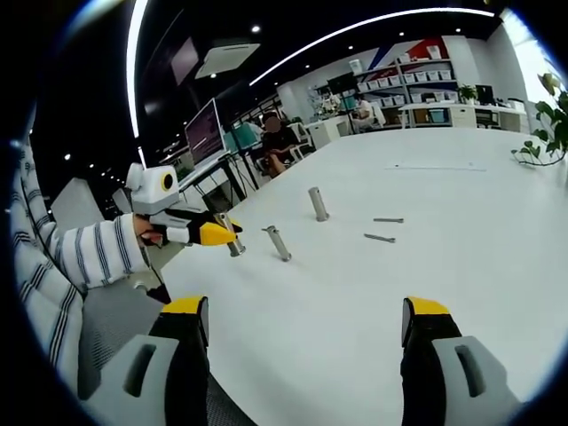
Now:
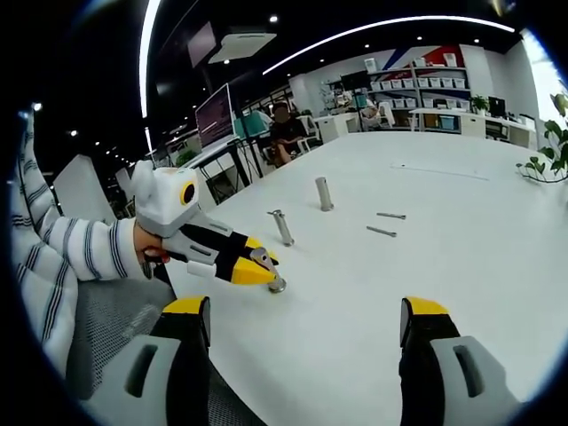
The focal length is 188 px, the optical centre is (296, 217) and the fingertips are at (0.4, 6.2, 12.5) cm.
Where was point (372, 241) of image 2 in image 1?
[369, 249]
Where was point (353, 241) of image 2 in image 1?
[350, 251]
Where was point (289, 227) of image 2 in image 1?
[285, 243]
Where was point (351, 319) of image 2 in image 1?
[351, 331]
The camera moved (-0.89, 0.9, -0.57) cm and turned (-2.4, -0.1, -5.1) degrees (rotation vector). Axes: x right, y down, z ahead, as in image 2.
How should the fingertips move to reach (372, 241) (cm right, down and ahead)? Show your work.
In image 1: (369, 249)
Lens distortion: small
Without the rotation = (369, 249) rotated by (2.4, 0.1, 5.1) degrees = (366, 247)
Shift in x = 366 - 372 = -6 px, too small to triangulate
Depth by eye ≈ 25.7 cm
Right of the camera ≈ 11.0 cm
Down from the camera ≈ 3.6 cm
Offset = (right, down, depth) - fingertips = (11.0, 3.6, 25.7) - (0.4, 6.2, 12.5) = (10.6, -2.6, 13.2) cm
Would the fingertips close on that exact spot? no
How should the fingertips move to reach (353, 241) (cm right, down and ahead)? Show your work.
In image 1: (350, 251)
Lens distortion: small
Without the rotation = (350, 251) rotated by (2.4, 0.1, 5.1) degrees = (347, 248)
Shift in y = 248 - 241 = 7 px, too small to triangulate
Depth by eye ≈ 27.0 cm
Right of the camera ≈ 8.6 cm
Down from the camera ≈ 3.7 cm
Offset = (right, down, depth) - fingertips = (8.6, 3.7, 27.0) - (0.4, 6.2, 12.5) = (8.2, -2.5, 14.5) cm
Would the fingertips close on that exact spot? no
